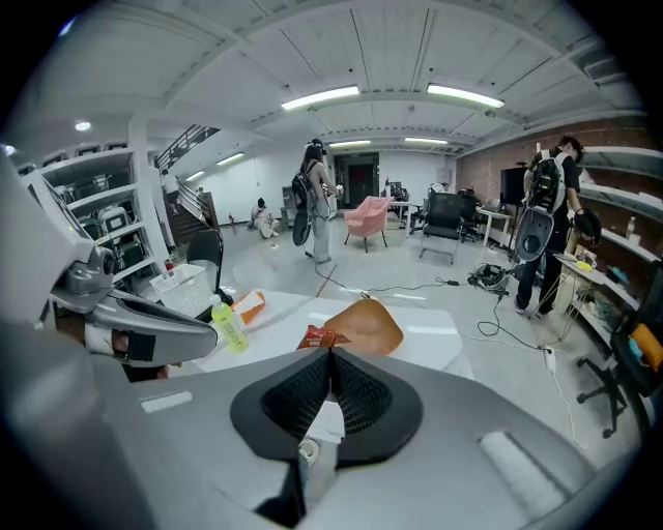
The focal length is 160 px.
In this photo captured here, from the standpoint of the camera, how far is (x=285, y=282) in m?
1.774

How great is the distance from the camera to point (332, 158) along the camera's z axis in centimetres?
492.9

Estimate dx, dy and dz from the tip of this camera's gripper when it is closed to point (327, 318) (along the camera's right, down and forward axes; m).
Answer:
(-0.008, 0.140, 0.508)

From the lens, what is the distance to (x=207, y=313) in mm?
691

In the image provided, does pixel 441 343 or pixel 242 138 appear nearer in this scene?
pixel 441 343

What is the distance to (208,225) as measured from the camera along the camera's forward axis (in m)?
4.129

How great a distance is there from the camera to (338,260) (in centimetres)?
223.8

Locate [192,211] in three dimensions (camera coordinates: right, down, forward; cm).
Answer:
(-468.9, -198.2, 404.8)

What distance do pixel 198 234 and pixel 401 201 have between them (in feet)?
10.866

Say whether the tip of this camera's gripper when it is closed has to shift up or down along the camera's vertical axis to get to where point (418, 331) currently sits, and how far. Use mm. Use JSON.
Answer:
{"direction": "down", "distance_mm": 170}

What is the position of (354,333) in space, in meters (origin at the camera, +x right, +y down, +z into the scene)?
(0.081, 0.221, 0.520)

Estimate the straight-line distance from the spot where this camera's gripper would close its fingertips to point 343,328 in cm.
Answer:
44.4

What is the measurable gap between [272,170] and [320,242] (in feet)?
12.041

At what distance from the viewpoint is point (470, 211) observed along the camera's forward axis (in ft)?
9.040

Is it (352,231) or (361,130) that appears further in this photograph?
(361,130)

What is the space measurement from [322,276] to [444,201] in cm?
213.5

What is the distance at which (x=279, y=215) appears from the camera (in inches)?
179.01

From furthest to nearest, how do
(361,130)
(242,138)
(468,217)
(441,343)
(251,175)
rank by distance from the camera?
(251,175) > (361,130) > (242,138) > (468,217) > (441,343)

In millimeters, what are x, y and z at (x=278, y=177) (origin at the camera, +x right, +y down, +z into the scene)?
(-1588, -2767, 4120)

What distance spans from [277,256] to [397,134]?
15.356 ft

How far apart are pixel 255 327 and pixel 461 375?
73.5 centimetres

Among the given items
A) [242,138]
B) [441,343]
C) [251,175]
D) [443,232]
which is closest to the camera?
[441,343]

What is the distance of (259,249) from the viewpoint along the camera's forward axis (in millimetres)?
2980

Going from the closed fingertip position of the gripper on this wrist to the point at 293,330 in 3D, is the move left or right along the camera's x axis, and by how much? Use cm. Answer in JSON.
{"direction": "left", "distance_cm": 13.6}

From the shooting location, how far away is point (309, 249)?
2735mm

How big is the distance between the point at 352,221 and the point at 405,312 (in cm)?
222.9

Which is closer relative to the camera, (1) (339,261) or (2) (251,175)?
(1) (339,261)
